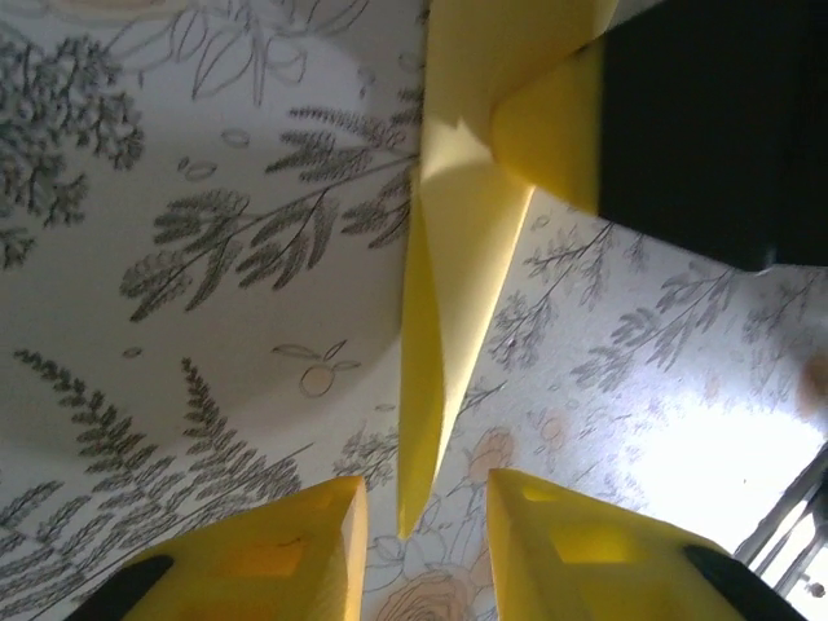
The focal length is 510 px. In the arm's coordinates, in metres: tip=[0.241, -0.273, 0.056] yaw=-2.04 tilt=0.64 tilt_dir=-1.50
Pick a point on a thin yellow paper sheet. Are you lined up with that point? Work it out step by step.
Thin yellow paper sheet: pixel (489, 45)
Going straight down, the gripper lands at: (338, 427)
Gap right in the image ≈ 0.044 m
Gap up in the image ≈ 0.099 m
Image right, in the arm's axes = (cos(yaw), sin(yaw)) = (cos(-2.04), sin(-2.04)) = (-0.452, -0.892)
Image up, in the arm's axes = (-sin(yaw), cos(yaw)) = (0.892, -0.452)
Move = gap right × image right + gap up × image up = 0.044 × (-0.452, -0.892) + 0.099 × (0.892, -0.452) = (0.068, -0.084) m
Goal = tip + move = (0.241, -0.273) + (0.068, -0.084) = (0.309, -0.357) m
Distance to move = √(0.068² + (-0.084)²) = 0.108 m
Lined up (within 0.02 m)? 0.108 ≥ 0.02, so no
